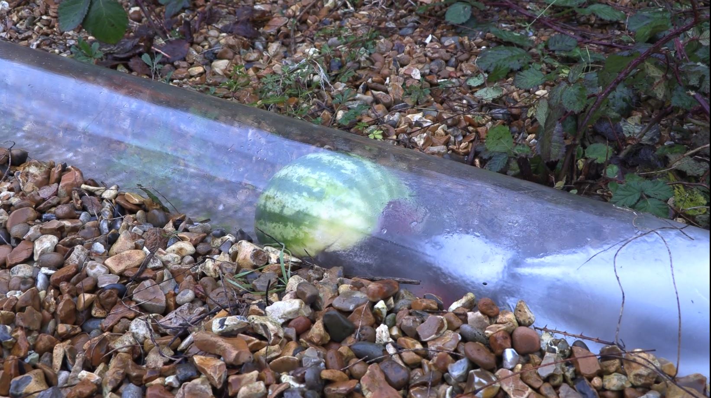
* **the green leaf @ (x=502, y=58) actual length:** 0.1 m.
